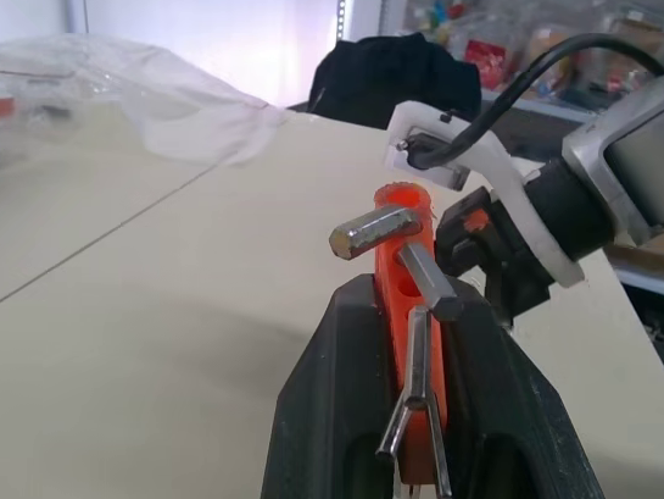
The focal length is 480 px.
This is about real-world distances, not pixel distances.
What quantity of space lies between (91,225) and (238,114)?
29.8 cm

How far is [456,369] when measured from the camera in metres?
0.065

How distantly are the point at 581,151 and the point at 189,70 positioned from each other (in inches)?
22.77

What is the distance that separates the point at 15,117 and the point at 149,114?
5.59 inches

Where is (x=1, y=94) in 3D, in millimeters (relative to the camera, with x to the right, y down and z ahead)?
(-261, -123, 390)

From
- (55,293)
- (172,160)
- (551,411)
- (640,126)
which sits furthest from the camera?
(172,160)

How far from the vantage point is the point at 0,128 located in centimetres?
39.9

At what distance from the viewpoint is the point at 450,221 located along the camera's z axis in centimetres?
23.3

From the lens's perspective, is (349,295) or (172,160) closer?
(349,295)

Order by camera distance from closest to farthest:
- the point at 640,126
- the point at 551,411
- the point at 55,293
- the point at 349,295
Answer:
the point at 551,411
the point at 349,295
the point at 640,126
the point at 55,293

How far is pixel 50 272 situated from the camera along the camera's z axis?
0.947 ft

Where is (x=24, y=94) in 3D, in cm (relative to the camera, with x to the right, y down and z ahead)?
(-28.9, -14.6, 46.3)

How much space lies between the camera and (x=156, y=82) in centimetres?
59.1

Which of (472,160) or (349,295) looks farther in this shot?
(472,160)

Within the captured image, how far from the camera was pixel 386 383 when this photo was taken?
0.207ft

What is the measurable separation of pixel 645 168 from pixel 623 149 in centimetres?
1.2

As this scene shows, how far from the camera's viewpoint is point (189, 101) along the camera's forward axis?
23.39 inches

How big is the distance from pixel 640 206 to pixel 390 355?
0.177 meters

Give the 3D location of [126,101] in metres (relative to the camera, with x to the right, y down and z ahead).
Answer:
(-0.212, -0.152, 0.504)

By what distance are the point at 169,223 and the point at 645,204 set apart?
11.85 inches

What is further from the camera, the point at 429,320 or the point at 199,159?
the point at 199,159

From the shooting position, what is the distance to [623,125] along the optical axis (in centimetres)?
19.1

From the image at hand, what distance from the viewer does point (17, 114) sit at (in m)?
0.406
